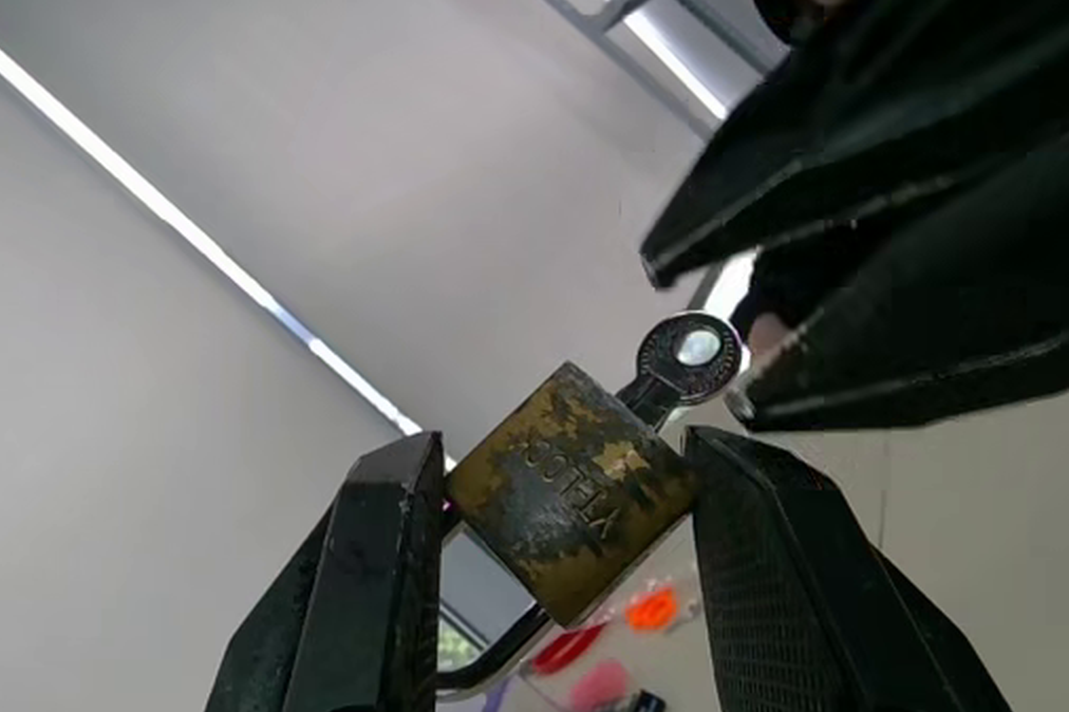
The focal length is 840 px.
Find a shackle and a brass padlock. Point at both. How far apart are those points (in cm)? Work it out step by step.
Shackle: pixel (491, 653), depth ≈ 11.1 cm
Brass padlock: pixel (573, 482), depth ≈ 10.0 cm
Difference in the image plane ≈ 2.6 cm
Depth difference = 11.1 - 10.0 = 1.1 cm
Distance = √(difference in the image plane² + depth difference²) = √(2.6² + 1.1²) = 2.8 cm
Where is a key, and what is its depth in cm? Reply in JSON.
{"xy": [683, 356], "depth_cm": 11.1}
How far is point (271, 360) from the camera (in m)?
0.944
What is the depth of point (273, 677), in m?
0.064
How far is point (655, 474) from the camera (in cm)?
10.0
